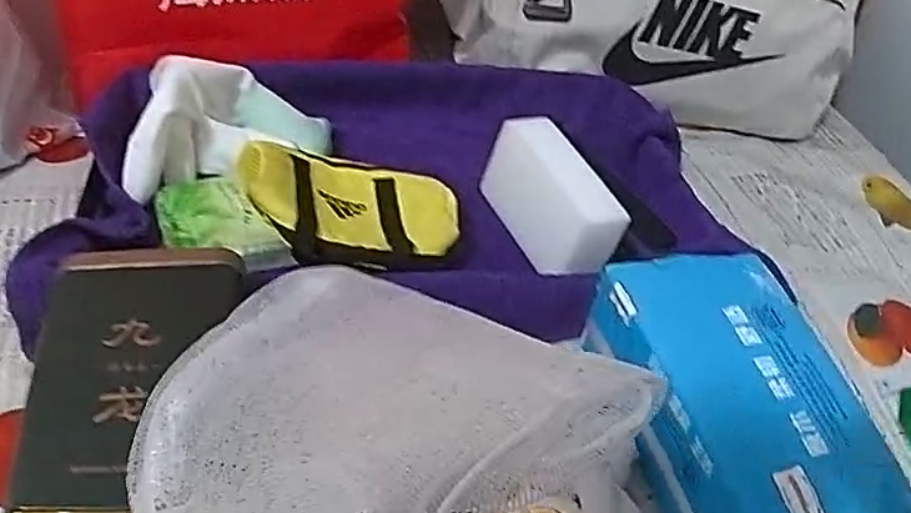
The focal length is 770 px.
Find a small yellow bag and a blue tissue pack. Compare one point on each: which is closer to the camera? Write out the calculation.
Small yellow bag: pixel (352, 214), depth ≈ 37.2 cm
Blue tissue pack: pixel (775, 478), depth ≈ 25.3 cm
Compare the depths: 25.3 < 37.2
Closer: blue tissue pack
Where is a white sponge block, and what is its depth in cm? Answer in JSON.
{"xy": [539, 186], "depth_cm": 37.5}
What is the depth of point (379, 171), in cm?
39.7
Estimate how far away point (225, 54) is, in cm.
45.7
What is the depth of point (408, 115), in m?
0.484
